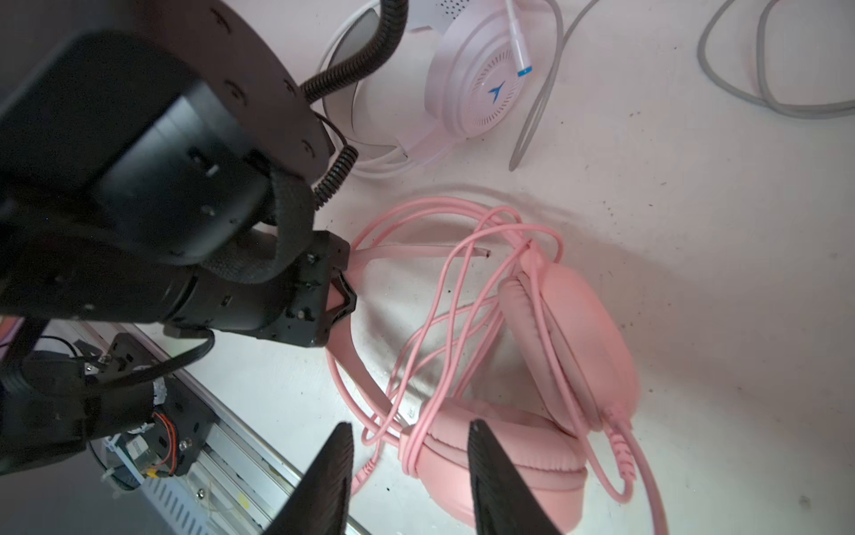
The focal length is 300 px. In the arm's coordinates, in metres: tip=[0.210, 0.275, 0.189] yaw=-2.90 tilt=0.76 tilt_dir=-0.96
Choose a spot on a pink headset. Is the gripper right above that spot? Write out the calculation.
Pink headset: at (569, 352)
Spot straight below the gripper: (474, 377)
Offset right in the picture ≈ 0.062 m
Offset up in the picture ≈ 0.022 m
Picture right, in the arm's axes = (cos(yaw), sin(yaw)) = (cos(-2.90), sin(-2.90)) = (-0.971, -0.239)
Picture up, in the arm's axes = (-sin(yaw), cos(yaw)) = (0.239, -0.971)
Move = offset right × picture right + offset up × picture up = 0.062 × (-0.971, -0.239) + 0.022 × (0.239, -0.971) = (-0.055, -0.036) m
New position = tip + move = (0.210, 0.275) + (-0.055, -0.036) = (0.155, 0.239) m
Length of the move = √((-0.055)² + (-0.036)²) = 0.066 m
Lined up (within 0.02 m)? 0.066 ≥ 0.02, so no
